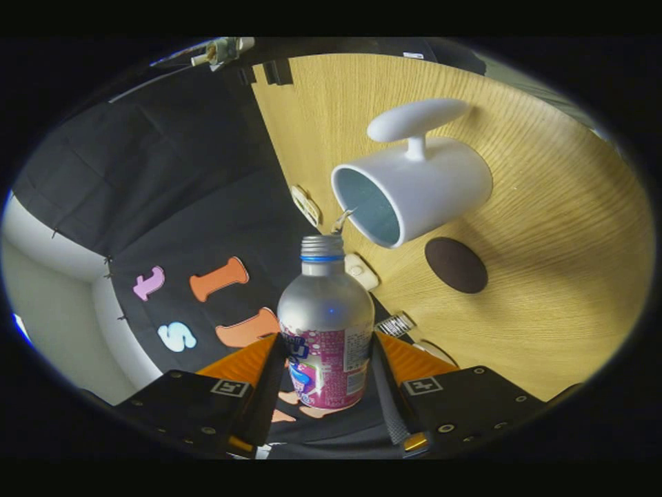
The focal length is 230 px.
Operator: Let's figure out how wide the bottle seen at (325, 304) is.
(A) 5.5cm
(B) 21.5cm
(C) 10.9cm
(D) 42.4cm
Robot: A
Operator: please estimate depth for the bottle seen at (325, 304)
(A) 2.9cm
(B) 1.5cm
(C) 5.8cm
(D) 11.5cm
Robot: D
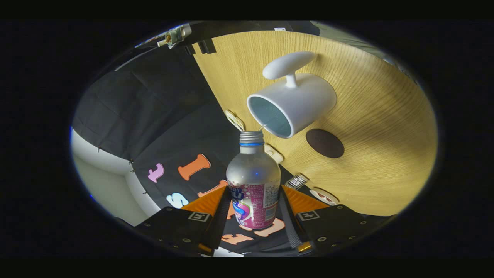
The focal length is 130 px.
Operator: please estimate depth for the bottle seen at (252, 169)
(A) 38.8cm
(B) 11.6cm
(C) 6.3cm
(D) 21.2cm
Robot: B
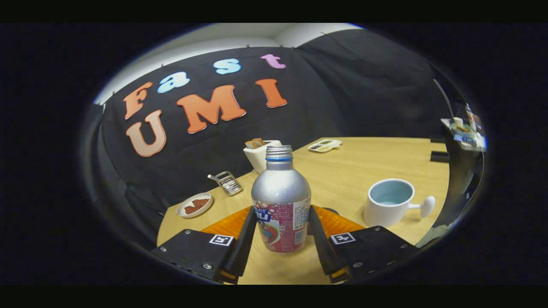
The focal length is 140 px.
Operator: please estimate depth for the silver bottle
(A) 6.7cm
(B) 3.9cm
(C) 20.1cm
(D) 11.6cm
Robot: D
